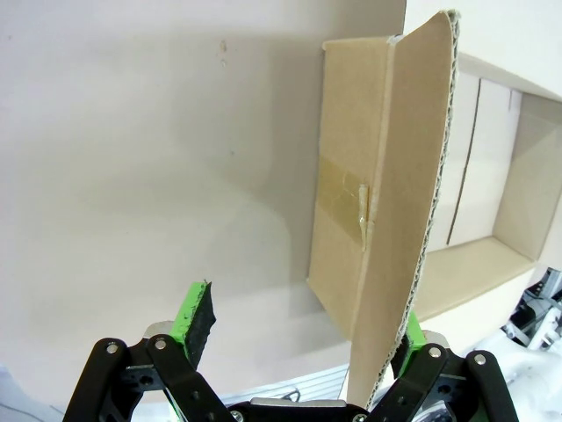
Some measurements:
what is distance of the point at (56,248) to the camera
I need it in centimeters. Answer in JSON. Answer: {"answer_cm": 20.3}
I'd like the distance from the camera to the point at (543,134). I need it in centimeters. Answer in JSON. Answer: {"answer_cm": 29.3}
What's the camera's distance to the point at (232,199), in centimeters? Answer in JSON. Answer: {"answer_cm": 25.0}
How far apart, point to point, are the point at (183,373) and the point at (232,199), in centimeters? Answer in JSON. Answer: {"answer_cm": 18.0}
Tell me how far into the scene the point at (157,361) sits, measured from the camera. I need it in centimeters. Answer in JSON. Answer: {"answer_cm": 8.6}
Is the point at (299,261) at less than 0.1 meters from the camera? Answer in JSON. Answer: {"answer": false}
